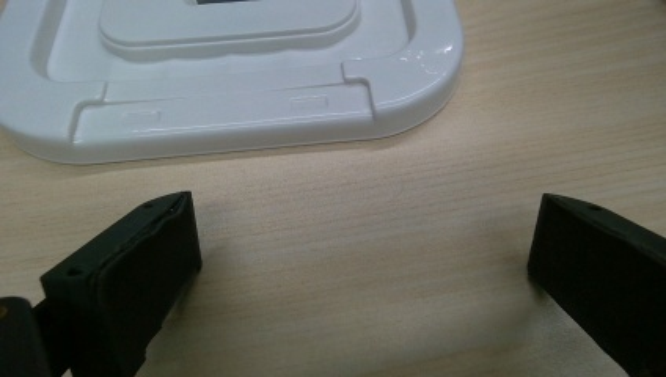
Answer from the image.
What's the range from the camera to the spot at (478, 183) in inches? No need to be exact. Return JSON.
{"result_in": 4}
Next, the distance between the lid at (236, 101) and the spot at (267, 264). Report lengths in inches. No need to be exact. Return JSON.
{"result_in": 2}
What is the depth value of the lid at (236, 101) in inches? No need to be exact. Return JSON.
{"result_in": 4}
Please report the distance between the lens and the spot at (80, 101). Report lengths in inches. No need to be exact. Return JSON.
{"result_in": 4}
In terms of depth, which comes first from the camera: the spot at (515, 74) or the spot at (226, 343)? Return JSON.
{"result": "spot at (226, 343)"}
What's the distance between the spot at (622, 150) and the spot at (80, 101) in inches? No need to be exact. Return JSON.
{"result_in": 7}
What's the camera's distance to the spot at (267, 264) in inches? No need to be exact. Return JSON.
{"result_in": 4}
